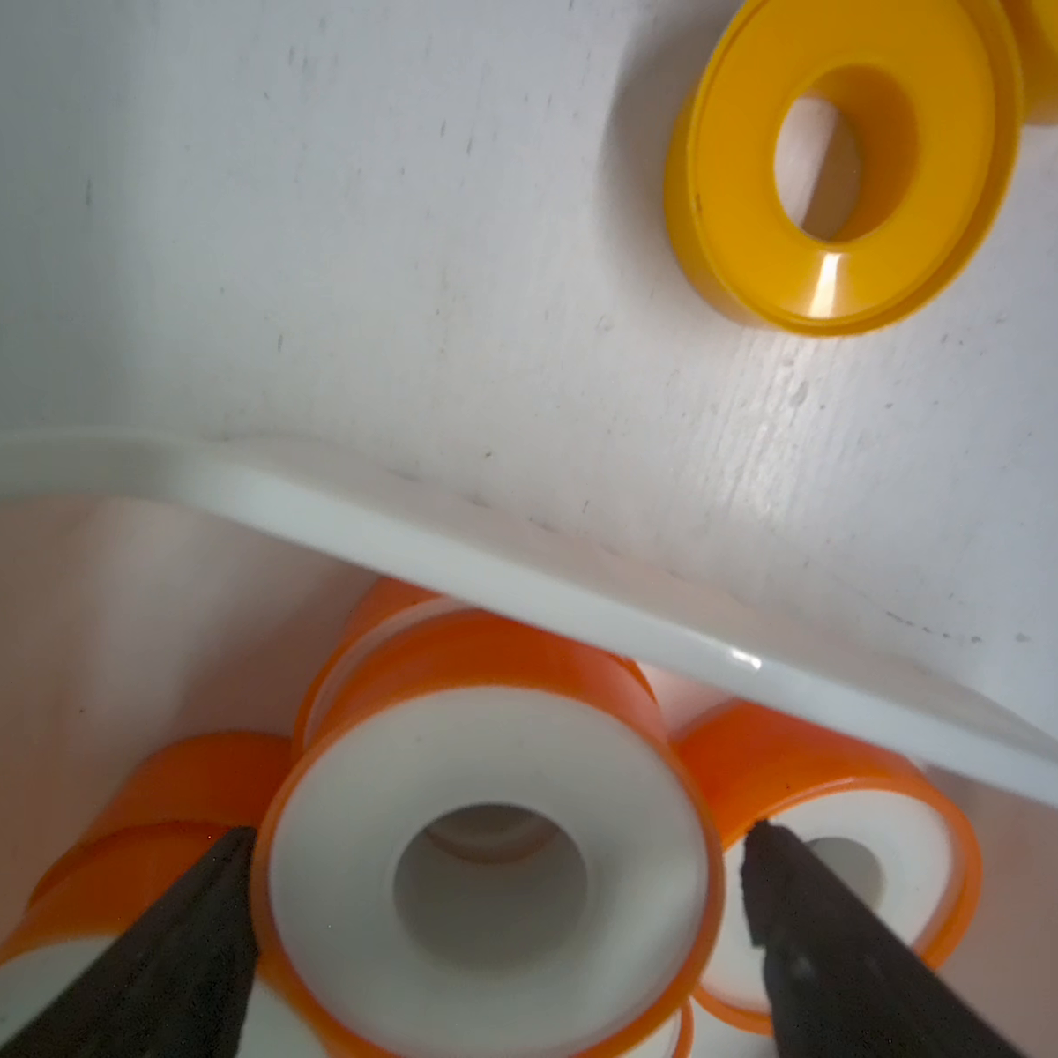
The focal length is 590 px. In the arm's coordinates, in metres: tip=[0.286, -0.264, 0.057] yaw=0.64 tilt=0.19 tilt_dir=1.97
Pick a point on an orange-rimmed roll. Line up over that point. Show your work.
Orange-rimmed roll: at (492, 747)
Going straight down, the gripper lands at: (513, 687)
Error right in the picture ~ -0.004 m
Error up in the picture ~ 0.023 m (measured in the arm's xy plane; from this camera angle, the point appears below the landing spot)
Picture right, in the arm's axes = (cos(yaw), sin(yaw)) = (cos(0.64), sin(0.64)) = (0.802, 0.597)
Picture up, in the arm's axes = (-sin(yaw), cos(yaw)) = (-0.597, 0.802)
Move = error right * picture right + error up * picture up = -0.004 * (0.802, 0.597) + 0.023 * (-0.597, 0.802) = (-0.017, 0.016) m
Target = tip + move = (0.286, -0.264) + (-0.017, 0.016) = (0.269, -0.248) m
Distance to move = sqrt((-0.017)**2 + 0.016**2) = 0.023 m
Lined up already (within 0.02 m)? 0.023 >= 0.02, so no
